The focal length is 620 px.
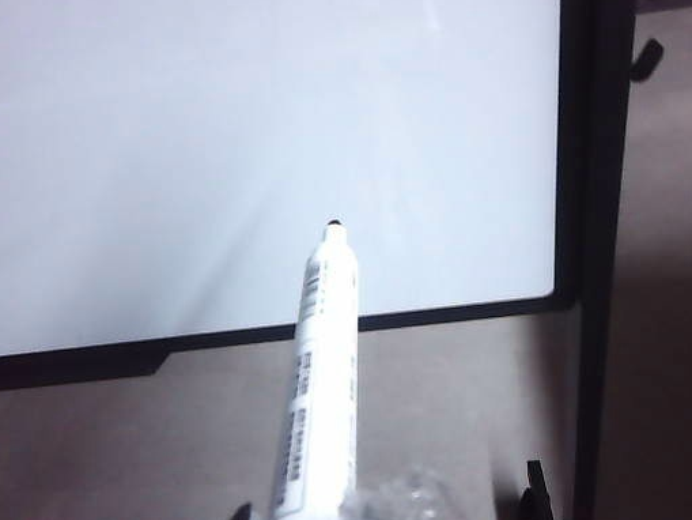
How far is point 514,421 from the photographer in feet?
4.06

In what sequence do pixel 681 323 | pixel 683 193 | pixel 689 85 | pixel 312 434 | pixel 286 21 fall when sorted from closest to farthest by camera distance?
pixel 312 434, pixel 286 21, pixel 681 323, pixel 683 193, pixel 689 85

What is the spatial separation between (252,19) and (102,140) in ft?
0.42

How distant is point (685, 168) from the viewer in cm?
183.0

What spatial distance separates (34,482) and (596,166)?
4.602 feet

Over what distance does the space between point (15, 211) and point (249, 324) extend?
0.18 meters

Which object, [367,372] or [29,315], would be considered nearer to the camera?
[29,315]

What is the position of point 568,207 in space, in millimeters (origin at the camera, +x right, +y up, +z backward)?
(153, 36, -421)

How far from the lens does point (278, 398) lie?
1426mm

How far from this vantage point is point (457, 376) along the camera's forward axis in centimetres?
137.3

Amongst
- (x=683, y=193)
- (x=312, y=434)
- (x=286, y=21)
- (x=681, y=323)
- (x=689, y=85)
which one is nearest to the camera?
(x=312, y=434)

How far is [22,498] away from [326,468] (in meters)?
1.50

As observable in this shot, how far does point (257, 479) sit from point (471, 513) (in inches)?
16.99

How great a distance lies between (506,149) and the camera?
401mm

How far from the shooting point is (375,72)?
1.229ft

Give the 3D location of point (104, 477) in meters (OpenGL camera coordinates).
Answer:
(-0.519, -0.466, -1.341)

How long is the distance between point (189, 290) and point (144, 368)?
76mm

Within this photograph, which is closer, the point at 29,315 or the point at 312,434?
the point at 312,434

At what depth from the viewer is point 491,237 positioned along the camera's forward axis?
440 millimetres

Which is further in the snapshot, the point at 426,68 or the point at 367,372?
the point at 367,372

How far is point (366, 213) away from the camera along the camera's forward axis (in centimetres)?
43.1

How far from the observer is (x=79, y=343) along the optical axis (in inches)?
20.12

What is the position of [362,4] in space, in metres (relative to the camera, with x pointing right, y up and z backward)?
(0.009, 0.143, -0.353)
